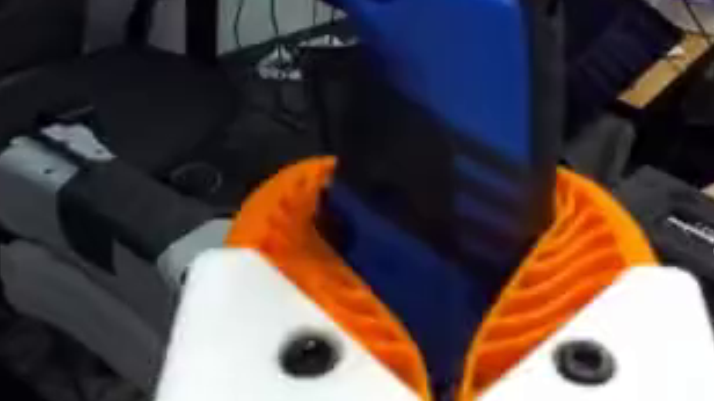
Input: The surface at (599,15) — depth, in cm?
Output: 94.5
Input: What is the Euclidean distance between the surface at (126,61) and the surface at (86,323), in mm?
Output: 1490
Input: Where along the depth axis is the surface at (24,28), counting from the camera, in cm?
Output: 181.8
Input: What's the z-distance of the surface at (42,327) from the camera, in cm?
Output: 186.2
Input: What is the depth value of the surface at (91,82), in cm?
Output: 183.7
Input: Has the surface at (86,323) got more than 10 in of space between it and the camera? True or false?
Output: True.
